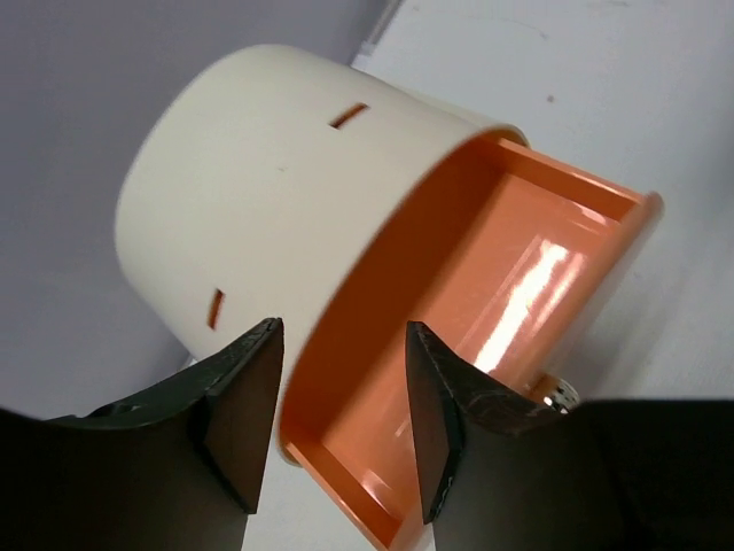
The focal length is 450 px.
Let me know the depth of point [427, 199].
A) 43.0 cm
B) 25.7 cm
B)

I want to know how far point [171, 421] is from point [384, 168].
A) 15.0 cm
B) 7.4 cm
A)

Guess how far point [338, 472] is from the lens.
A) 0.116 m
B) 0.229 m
B)

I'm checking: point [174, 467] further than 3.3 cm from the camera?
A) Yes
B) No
A)

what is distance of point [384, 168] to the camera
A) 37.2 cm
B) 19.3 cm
B)

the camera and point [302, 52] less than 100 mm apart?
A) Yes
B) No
B)

